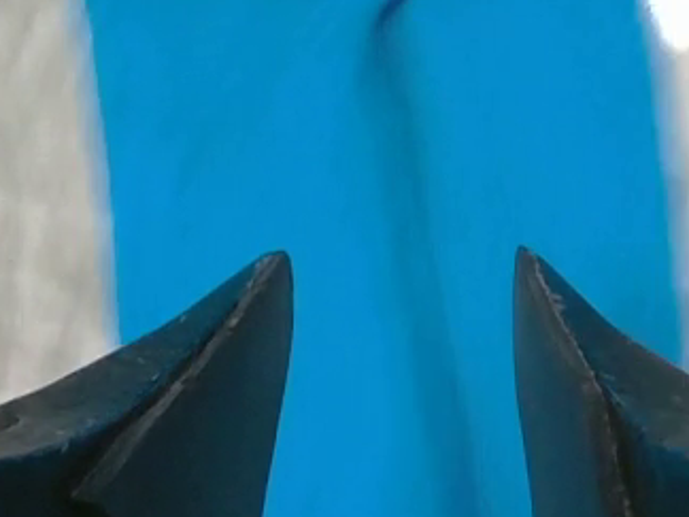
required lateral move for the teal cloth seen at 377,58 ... Left.
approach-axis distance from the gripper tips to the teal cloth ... 125 millimeters.
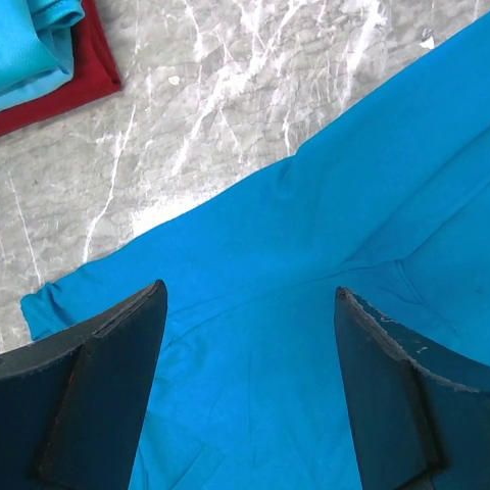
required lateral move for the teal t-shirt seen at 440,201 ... Right.
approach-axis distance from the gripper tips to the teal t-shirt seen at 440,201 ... 115 millimeters.
